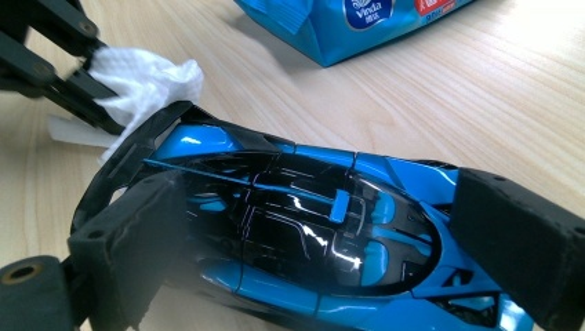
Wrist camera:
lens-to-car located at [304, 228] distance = 0.09 m
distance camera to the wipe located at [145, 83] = 0.14 m
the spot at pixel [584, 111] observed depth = 0.15 m
